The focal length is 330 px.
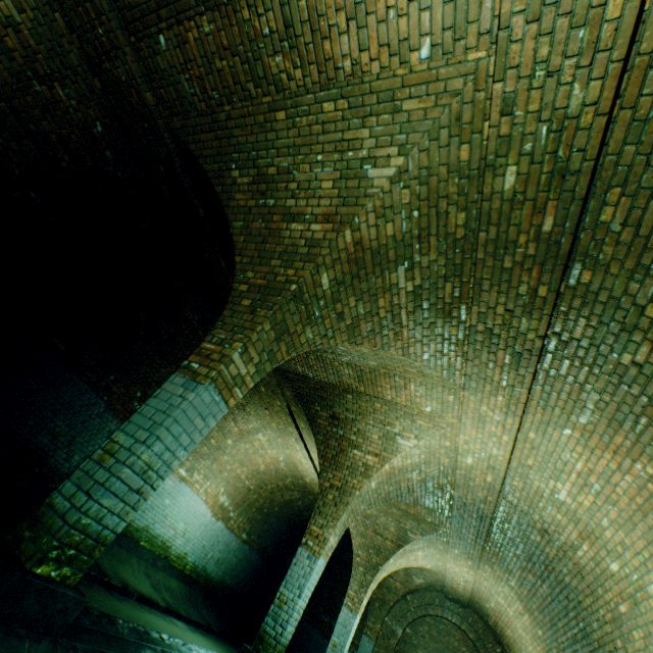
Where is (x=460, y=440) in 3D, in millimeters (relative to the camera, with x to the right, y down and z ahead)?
(2376, 2014, 5781)

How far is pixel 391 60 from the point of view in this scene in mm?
2912

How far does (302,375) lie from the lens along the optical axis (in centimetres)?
726

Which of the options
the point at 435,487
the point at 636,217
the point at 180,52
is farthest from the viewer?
the point at 435,487

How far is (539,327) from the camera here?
3.71 m

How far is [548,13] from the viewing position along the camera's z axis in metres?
2.23

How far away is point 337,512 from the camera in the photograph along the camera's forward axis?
6578 millimetres

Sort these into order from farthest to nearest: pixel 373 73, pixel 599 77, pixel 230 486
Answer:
pixel 230 486 → pixel 373 73 → pixel 599 77

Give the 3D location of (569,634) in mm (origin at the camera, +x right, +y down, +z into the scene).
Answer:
(4594, 5808, 6164)

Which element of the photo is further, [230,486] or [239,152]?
[230,486]

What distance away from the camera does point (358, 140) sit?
10.9 feet

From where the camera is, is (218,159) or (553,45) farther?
(218,159)

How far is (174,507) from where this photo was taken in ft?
30.6

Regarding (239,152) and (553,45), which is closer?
(553,45)

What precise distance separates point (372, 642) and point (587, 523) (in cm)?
1142

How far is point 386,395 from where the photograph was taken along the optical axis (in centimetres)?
621

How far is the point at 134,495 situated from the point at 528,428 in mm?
5129

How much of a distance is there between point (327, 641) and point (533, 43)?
17768 millimetres

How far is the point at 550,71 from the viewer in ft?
7.89

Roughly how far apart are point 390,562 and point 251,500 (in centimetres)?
525

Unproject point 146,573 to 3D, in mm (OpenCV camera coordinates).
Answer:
(-4581, 6293, 8305)

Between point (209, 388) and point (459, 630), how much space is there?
15449mm

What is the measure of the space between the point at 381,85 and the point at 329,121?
626 mm
